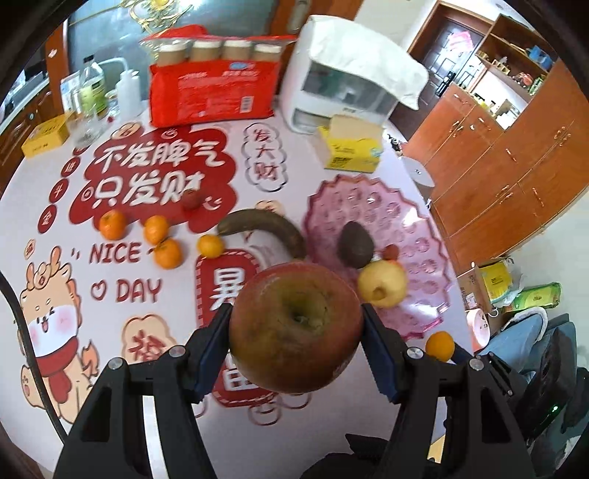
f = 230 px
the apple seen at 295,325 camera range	8cm.
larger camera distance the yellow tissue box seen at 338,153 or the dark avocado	The yellow tissue box.
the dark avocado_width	5cm.
